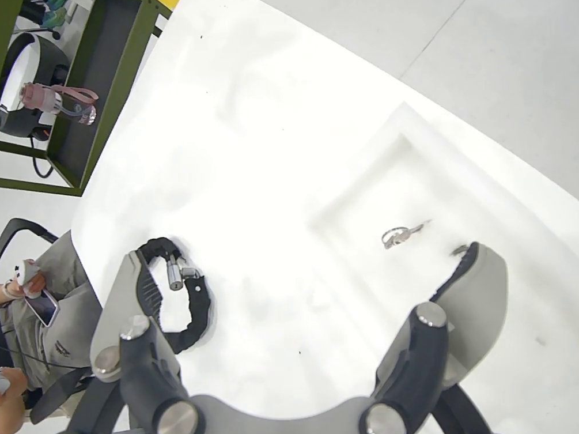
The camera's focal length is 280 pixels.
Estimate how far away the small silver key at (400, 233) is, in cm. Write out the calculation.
True size ≈ 4.7 cm
Opposite edges: (382, 243), (427, 220)
Apparent size = √((427 − 382)² + (243 − 220)²) = 51 px
Depth = focal length × true size / apparent size = 280 × 4.7 / 51 = 25.8 cm
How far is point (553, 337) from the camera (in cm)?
19.9
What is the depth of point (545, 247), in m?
0.21
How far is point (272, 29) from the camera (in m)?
0.35
